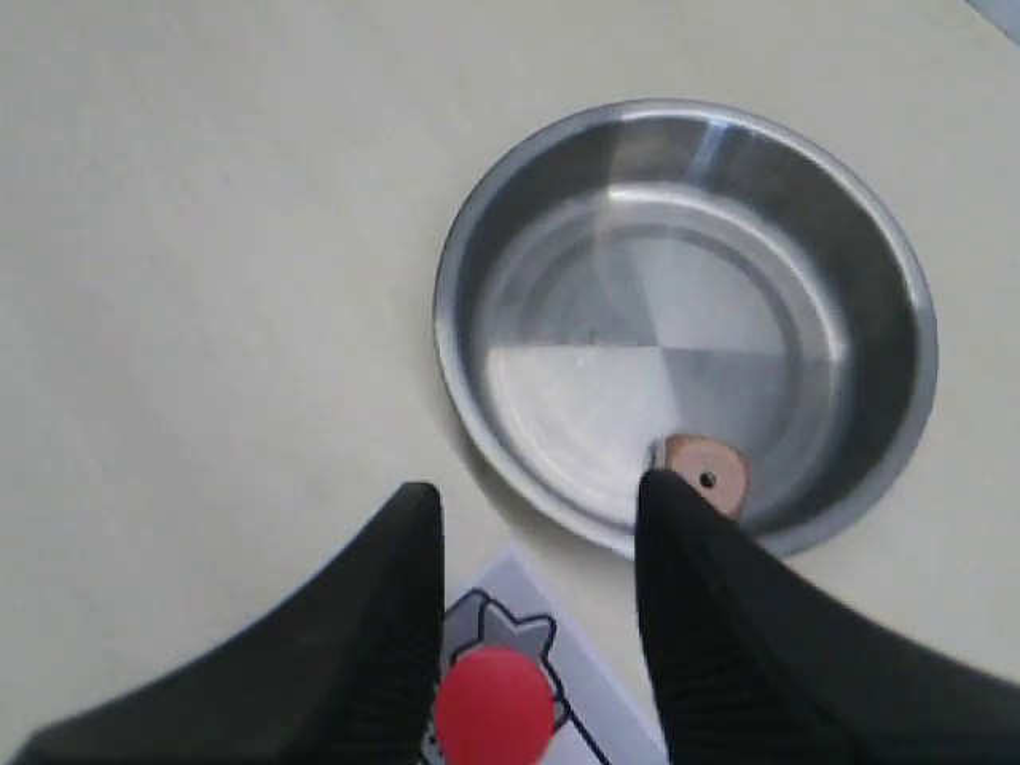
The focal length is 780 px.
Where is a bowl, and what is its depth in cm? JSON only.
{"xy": [666, 266], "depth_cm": 32.8}
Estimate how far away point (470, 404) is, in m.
0.269
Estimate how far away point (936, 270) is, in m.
0.337
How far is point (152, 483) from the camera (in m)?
0.293
